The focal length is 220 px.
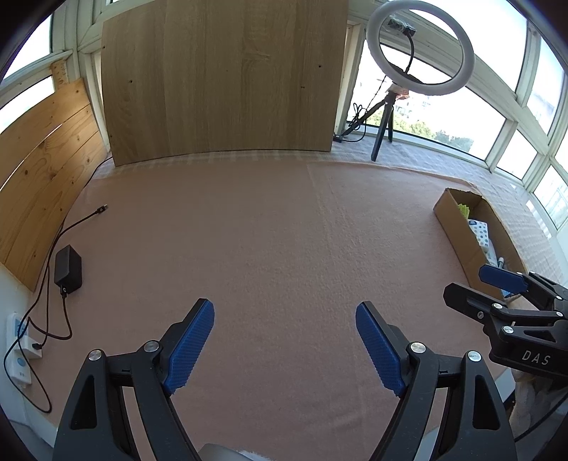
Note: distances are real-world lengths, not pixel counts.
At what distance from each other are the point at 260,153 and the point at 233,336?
0.386 meters

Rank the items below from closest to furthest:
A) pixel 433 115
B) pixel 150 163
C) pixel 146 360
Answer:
pixel 146 360 → pixel 150 163 → pixel 433 115

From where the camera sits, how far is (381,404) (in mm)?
185

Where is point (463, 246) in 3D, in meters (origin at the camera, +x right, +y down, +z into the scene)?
(0.335, 0.009, 0.310)

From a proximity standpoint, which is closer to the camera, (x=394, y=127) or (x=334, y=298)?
(x=334, y=298)

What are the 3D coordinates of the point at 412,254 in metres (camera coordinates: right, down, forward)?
(0.213, 0.020, 0.324)

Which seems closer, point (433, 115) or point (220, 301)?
point (220, 301)

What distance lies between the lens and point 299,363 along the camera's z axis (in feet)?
0.710

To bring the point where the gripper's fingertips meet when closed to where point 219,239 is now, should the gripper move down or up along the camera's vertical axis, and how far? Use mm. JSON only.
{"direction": "up", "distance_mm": 38}

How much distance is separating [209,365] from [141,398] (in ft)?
0.617

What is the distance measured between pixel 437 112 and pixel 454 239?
56.9 cm

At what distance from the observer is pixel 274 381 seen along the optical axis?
0.664ft

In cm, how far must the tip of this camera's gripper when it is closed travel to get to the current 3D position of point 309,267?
16.7

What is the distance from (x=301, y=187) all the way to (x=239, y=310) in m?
0.249

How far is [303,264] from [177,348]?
236mm

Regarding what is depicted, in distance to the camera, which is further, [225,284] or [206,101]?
[206,101]

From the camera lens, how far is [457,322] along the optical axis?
249 millimetres

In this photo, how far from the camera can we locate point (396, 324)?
0.819 ft

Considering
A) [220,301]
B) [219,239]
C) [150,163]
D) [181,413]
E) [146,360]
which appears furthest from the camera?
[150,163]

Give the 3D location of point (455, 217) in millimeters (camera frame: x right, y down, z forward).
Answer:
(331, -47, 329)

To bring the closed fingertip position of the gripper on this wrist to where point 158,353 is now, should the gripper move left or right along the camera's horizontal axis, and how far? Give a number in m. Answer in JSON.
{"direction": "left", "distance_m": 0.048}

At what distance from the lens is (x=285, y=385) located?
200mm

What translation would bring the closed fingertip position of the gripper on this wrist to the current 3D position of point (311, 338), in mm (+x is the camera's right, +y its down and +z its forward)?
(31, 77, 105)

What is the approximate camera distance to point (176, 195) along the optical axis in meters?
0.360

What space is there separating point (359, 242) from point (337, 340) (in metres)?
0.159

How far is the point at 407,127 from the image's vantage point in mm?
613

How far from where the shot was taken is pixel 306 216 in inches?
13.84
